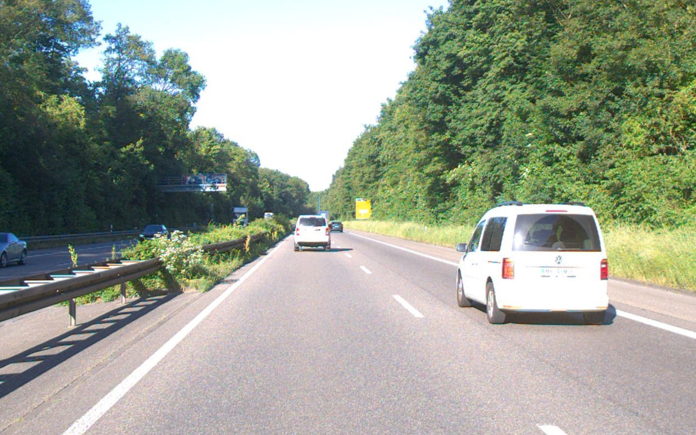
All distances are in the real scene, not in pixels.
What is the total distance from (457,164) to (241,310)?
58.4 m

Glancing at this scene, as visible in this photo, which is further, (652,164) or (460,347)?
(652,164)

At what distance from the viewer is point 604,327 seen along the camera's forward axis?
42.5ft

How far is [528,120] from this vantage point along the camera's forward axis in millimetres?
51593

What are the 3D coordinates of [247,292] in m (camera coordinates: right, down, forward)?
(-2.11, 1.50, 18.63)

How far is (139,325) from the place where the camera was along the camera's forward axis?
1294cm

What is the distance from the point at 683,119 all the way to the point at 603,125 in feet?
16.2

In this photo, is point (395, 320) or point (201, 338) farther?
point (395, 320)

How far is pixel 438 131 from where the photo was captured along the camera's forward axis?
67.9 metres

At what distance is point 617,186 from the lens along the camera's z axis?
36133 millimetres

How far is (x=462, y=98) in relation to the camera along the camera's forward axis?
6432 centimetres

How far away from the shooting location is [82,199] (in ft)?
236

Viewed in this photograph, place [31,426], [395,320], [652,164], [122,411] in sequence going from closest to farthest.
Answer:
[31,426]
[122,411]
[395,320]
[652,164]

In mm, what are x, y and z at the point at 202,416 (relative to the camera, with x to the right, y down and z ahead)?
(-1131, 1474, 6878)

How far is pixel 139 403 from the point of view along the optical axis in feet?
24.0

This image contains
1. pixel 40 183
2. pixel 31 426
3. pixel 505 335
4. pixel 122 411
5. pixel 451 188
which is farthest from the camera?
pixel 451 188

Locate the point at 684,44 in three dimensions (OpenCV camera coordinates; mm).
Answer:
(12541, -6135, 33542)

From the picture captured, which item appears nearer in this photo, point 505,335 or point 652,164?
point 505,335

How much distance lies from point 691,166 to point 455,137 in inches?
1452

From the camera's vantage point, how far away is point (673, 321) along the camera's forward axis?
46.0 ft

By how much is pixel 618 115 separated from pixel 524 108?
46.5 feet

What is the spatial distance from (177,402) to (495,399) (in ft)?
8.93

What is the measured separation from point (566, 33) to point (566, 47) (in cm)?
91
